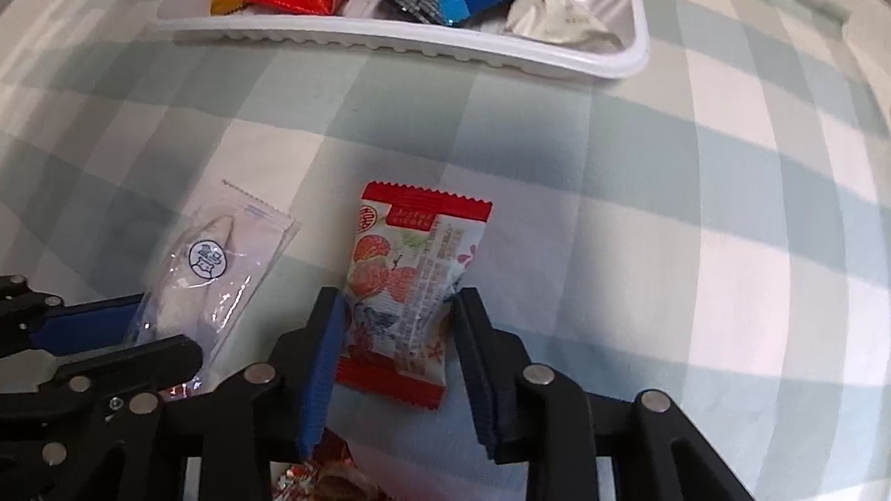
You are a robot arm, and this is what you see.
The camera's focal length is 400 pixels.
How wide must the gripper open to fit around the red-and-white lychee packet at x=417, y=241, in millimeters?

Looks like 32 mm.

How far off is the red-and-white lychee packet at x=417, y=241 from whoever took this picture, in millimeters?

About 125 mm.

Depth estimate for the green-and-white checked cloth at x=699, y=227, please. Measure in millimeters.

I'd estimate 125 mm.

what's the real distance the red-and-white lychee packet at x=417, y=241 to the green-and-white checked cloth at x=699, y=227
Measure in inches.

Roughly 4.5 in.

